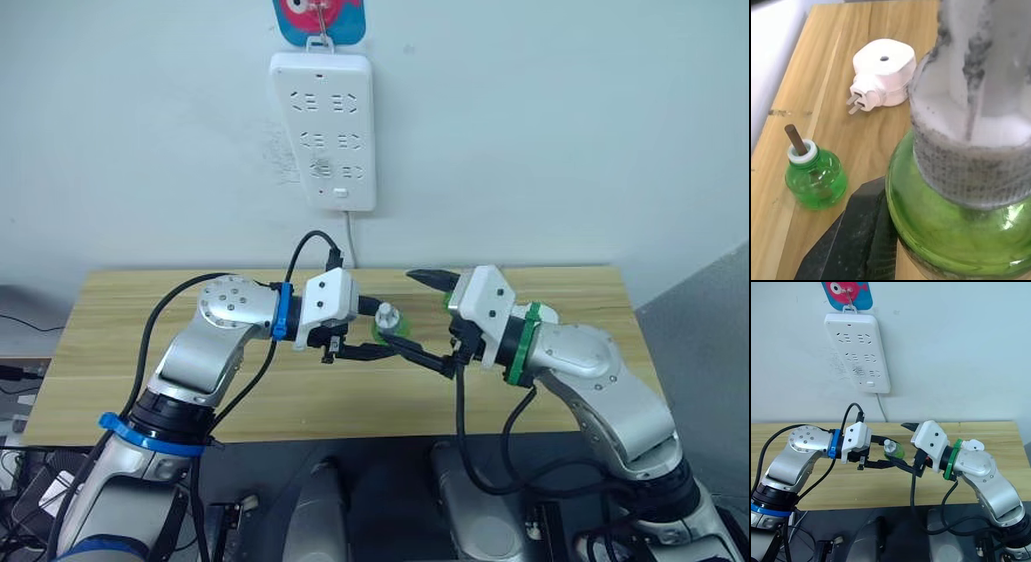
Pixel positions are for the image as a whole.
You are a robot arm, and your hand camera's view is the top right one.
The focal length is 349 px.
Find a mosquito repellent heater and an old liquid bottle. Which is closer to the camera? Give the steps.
Mosquito repellent heater: at (882, 74), depth ~ 32.8 cm
Old liquid bottle: at (817, 176), depth ~ 25.5 cm
Comparison: 25.5 < 32.8
Closer to the camera: old liquid bottle
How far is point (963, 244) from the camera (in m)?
0.065
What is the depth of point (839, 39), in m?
0.453
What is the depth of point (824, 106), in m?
0.373
